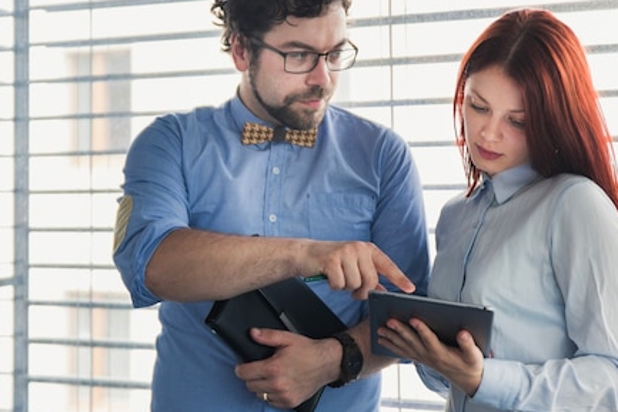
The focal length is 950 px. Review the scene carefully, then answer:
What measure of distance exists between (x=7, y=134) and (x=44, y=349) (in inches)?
23.8

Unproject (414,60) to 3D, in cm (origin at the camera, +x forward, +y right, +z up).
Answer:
(227, 25, 34)

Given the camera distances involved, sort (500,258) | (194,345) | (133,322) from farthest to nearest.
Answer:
(133,322) > (194,345) > (500,258)

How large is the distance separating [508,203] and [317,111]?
457mm

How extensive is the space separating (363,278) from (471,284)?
0.19 m

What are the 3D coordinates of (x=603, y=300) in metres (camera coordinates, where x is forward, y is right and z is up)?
(1.56, 0.48, -0.15)

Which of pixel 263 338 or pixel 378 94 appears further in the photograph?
pixel 378 94

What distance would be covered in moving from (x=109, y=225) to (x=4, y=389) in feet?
1.90

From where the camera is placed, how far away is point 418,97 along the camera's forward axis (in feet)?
7.47

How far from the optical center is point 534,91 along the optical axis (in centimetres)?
169

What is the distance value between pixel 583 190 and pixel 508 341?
290 mm

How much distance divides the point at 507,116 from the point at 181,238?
0.65m

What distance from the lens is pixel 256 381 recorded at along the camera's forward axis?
181 cm

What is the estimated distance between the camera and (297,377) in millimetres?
1799

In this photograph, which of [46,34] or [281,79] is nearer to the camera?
[281,79]

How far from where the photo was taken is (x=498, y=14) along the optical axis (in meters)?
2.20

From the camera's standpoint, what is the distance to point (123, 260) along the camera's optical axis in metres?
1.89

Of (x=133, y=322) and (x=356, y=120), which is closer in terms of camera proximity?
(x=356, y=120)

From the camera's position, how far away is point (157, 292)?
6.02 feet

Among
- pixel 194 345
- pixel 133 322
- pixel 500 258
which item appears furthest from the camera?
pixel 133 322

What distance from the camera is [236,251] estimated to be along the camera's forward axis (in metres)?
1.77

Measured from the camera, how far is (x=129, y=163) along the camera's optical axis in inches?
78.3

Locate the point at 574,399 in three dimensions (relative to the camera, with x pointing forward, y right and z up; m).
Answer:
(1.56, 0.43, -0.32)
